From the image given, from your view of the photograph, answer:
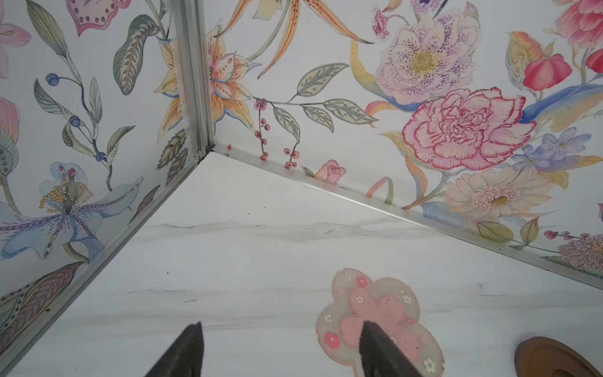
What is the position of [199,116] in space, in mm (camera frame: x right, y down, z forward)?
(-197, -130, 484)

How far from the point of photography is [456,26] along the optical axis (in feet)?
1.096

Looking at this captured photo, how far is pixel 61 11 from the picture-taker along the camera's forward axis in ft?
0.789

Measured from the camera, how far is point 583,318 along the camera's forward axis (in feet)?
1.302

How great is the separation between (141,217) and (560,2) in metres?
0.619

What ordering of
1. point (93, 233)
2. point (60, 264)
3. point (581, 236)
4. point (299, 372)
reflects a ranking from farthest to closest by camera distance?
point (581, 236)
point (93, 233)
point (60, 264)
point (299, 372)

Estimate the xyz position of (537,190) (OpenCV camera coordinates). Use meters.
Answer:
(0.363, 0.003, 0.425)

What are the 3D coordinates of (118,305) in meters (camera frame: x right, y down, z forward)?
(-0.219, 0.130, 0.288)

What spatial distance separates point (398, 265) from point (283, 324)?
0.198m

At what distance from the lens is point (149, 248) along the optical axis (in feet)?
1.123

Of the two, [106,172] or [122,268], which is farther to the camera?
[106,172]

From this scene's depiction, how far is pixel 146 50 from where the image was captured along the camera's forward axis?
35.1 cm

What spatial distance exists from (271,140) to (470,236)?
1.323ft

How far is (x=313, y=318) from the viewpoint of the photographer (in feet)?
1.061

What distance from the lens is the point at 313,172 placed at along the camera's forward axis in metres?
0.524

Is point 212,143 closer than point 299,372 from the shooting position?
No

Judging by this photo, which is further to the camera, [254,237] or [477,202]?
[477,202]

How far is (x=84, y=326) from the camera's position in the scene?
26.6cm

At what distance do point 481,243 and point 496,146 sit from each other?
168 millimetres

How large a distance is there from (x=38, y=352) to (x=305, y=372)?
28.1 centimetres

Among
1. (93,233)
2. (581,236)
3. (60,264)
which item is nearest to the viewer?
(60,264)

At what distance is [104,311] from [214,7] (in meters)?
0.422

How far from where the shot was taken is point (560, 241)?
465 mm
